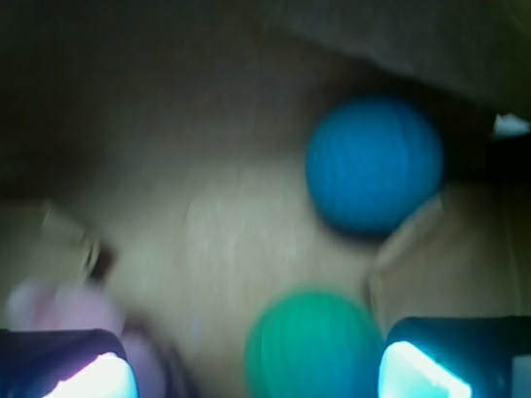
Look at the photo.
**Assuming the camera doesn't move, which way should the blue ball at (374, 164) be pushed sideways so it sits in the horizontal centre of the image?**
Left

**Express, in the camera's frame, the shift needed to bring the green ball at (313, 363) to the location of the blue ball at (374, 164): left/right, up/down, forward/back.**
Right by 2.1 cm / up by 5.1 cm / forward by 1.4 cm

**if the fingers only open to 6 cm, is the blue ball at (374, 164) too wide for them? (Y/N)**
N

